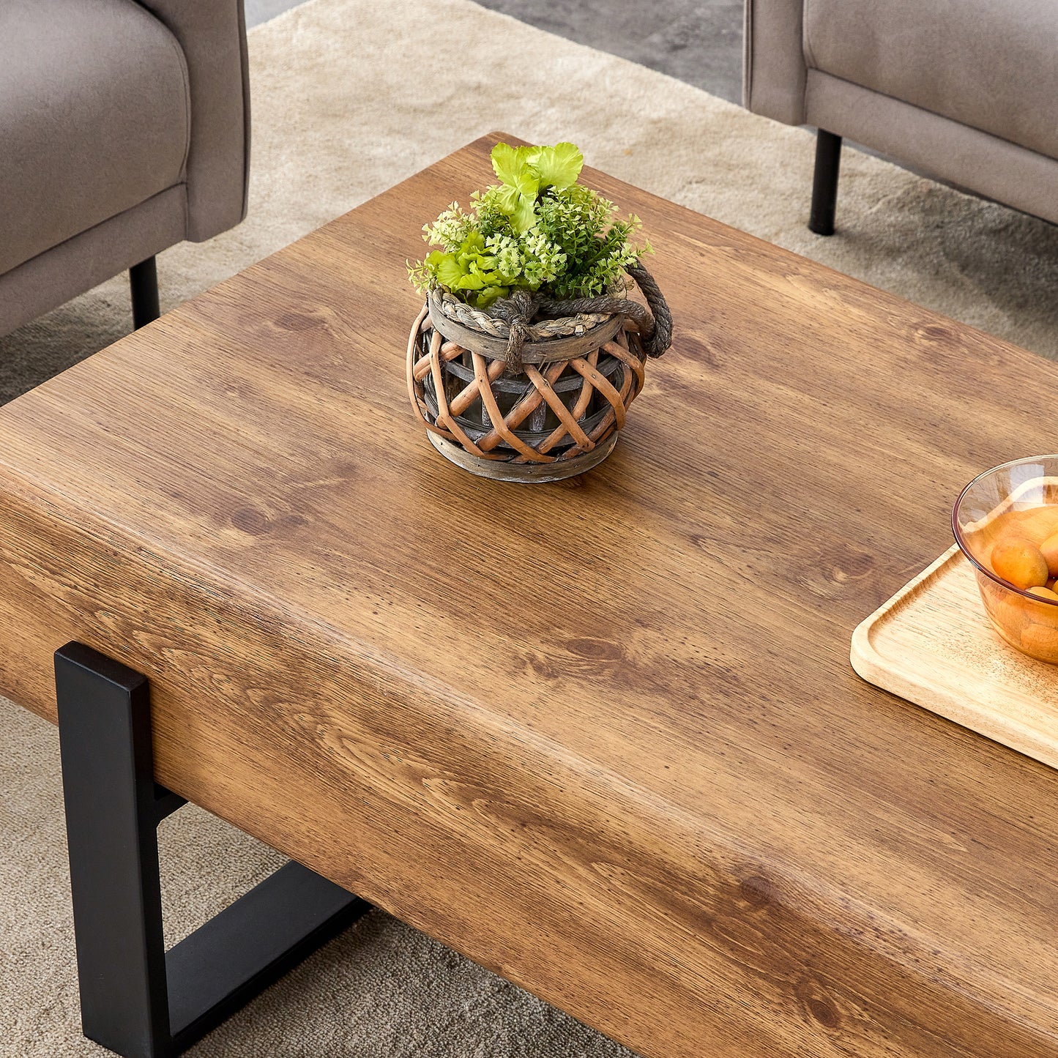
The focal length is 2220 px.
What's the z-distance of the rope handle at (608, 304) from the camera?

I'd say 1.50 m.

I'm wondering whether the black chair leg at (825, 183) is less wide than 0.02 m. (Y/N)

N

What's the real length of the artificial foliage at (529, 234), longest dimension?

0.16 m end to end.

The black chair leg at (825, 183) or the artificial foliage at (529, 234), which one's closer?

I'd say the artificial foliage.

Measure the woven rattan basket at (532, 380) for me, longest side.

It's 0.18 m long.

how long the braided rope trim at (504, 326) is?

It's about 0.11 m long.

